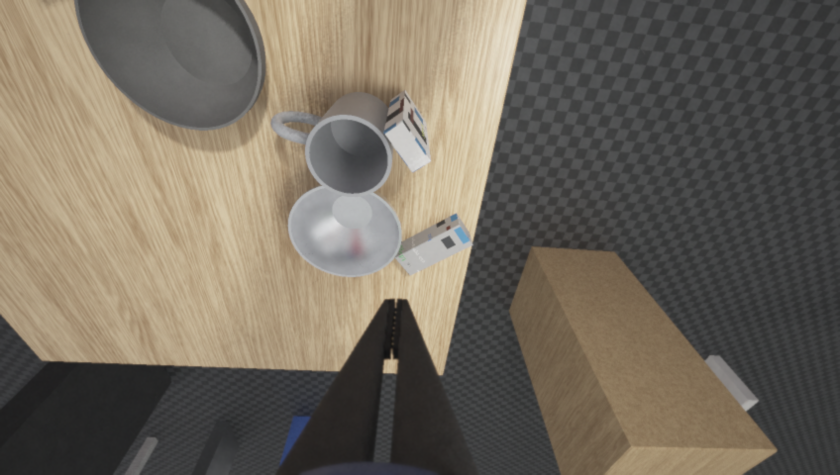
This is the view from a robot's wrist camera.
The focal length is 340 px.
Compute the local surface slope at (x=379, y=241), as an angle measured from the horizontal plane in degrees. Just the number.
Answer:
49
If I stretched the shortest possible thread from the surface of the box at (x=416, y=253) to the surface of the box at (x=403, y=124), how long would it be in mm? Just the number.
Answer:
113
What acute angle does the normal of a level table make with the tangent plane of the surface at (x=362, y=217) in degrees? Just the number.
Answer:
90
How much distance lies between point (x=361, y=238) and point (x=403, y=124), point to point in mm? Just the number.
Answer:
204
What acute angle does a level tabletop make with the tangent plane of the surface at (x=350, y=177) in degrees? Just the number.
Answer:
90
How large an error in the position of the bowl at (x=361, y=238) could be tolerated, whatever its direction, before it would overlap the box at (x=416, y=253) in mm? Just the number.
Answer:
16
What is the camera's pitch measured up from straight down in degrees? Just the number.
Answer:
35
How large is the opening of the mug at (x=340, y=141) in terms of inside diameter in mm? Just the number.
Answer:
65
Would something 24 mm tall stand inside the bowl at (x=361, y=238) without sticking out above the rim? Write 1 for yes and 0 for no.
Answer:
1
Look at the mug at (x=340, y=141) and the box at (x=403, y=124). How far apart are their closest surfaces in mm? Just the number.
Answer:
6
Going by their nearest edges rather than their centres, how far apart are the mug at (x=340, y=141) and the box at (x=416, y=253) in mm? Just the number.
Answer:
109
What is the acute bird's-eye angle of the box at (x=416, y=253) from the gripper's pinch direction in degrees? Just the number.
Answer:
32
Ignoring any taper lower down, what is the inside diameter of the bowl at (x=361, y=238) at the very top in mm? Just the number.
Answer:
117
